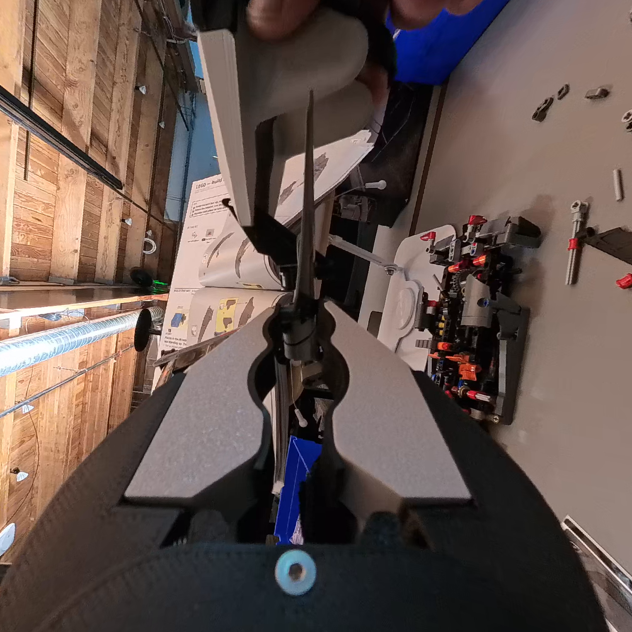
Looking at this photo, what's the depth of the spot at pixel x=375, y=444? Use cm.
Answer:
7.2 cm
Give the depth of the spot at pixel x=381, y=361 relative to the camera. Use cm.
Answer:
9.9 cm
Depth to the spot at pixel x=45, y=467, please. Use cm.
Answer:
415.8 cm
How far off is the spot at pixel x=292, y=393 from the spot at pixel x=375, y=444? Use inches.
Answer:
13.6 in
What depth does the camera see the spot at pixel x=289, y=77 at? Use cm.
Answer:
12.9 cm
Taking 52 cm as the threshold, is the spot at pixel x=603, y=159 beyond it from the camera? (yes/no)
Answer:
No
